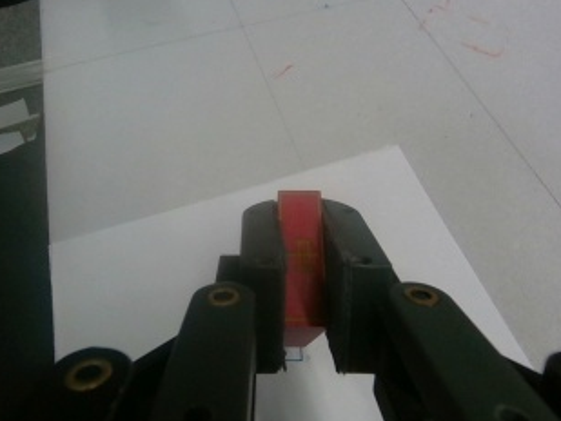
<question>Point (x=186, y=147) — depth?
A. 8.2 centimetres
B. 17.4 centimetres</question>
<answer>B</answer>
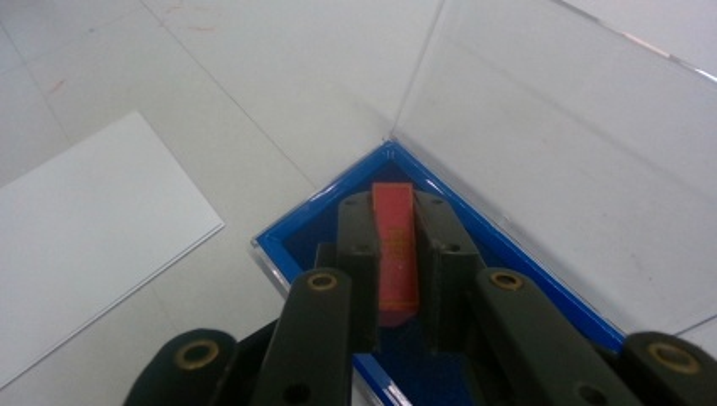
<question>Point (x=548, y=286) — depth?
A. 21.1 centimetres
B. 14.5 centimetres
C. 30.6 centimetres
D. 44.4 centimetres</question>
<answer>B</answer>
